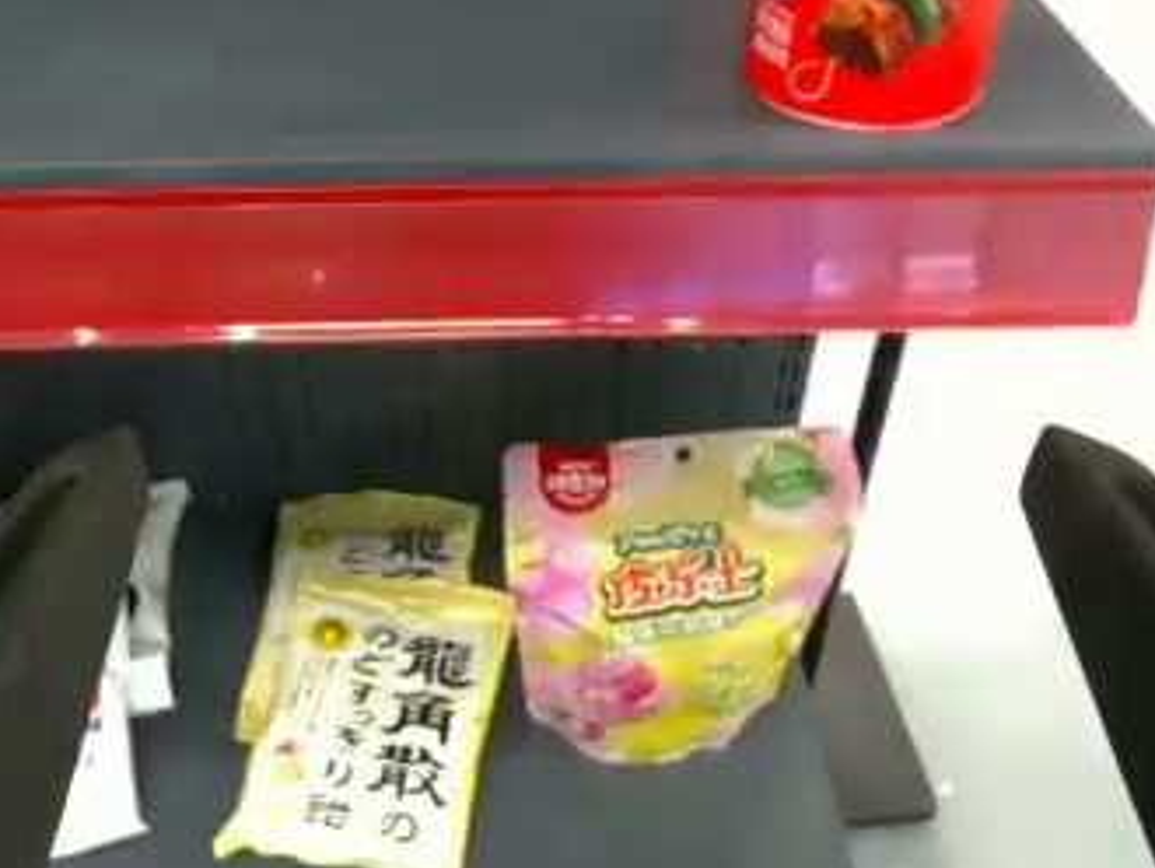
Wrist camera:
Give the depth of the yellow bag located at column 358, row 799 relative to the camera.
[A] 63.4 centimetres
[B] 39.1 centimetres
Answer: [A]
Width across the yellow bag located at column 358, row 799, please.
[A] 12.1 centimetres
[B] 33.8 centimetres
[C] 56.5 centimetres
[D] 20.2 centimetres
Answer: [A]
